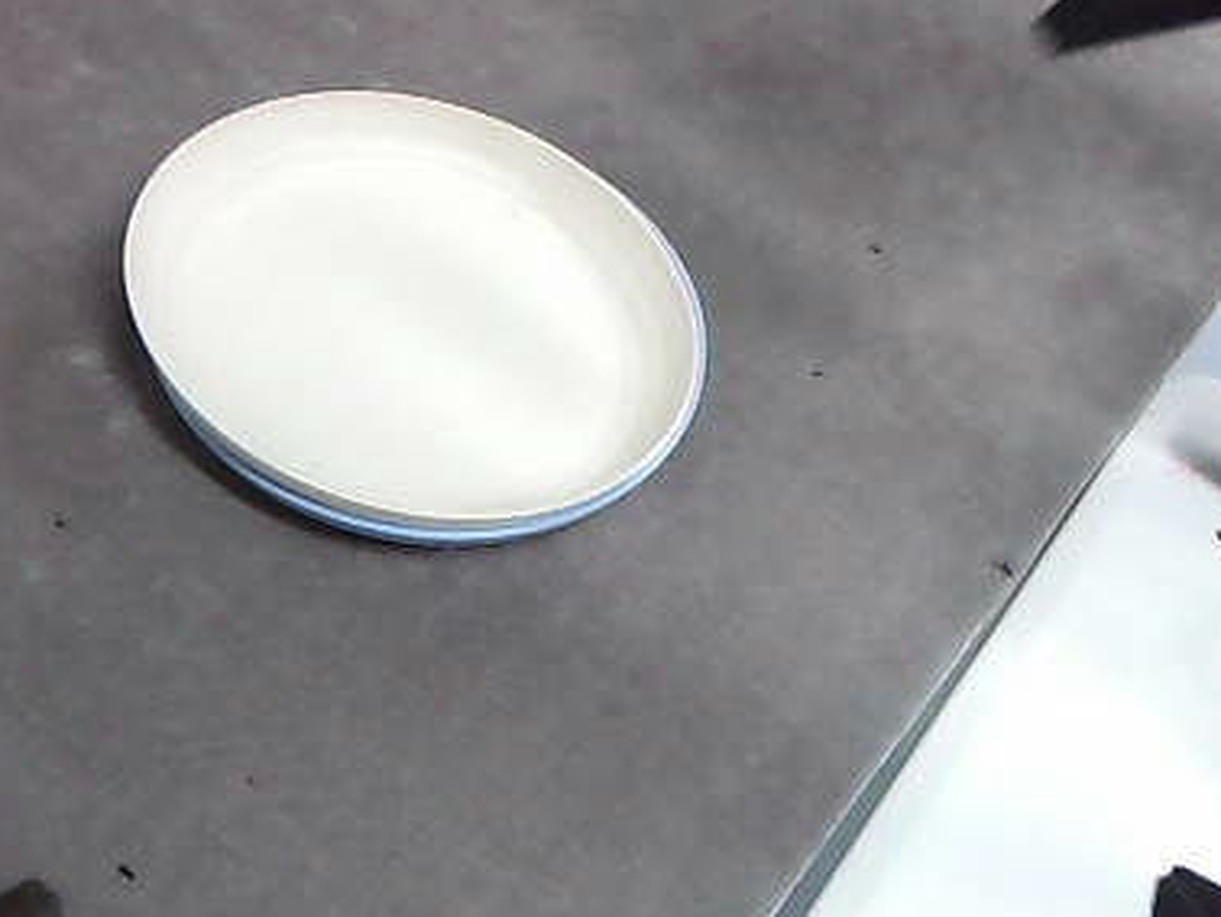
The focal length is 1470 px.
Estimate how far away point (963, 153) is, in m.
0.68
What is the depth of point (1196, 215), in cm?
68.3
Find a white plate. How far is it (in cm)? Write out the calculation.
Position in the image: (412, 306)
Opposite edges: (120, 248), (701, 393)
Apparent span = √((701 − 120)² + (393 − 248)²) = 599 px
Real span ≈ 20.5 cm
Depth = focal length × real span ÷ apparent span = 1470 × 20.5 ÷ 599 = 50.3 cm
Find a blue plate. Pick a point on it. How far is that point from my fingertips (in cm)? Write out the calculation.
Where the fingertips would meet: pixel (625, 915), depth ≈ 12.3 cm
Blue plate: pixel (403, 516), depth ≈ 48.1 cm
Forward = object depth − fingertip depth = 48.1 − 12.3 = 35.8 cm
Right of the fingertips ≈ -7.0 cm
Down from the fingertips ≈ -4.5 cm
Straight-line distance = √(forward² + right² + down²) = √(35.8² + (-7.0)² + (-4.5)²) = 36.8 cm
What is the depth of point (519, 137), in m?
0.59
